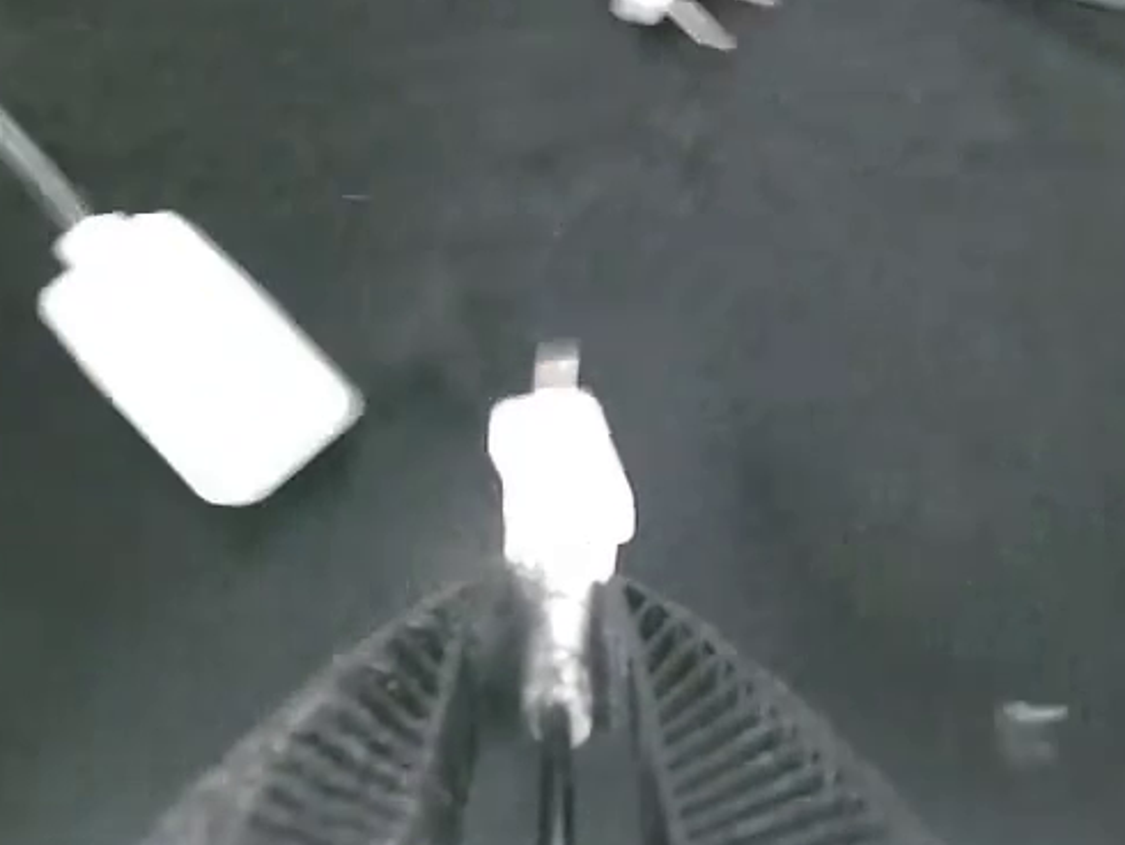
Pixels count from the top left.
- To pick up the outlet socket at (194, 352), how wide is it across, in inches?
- 1.3 in
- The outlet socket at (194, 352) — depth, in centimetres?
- 19.3 cm
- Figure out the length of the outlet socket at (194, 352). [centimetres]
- 5.8 cm
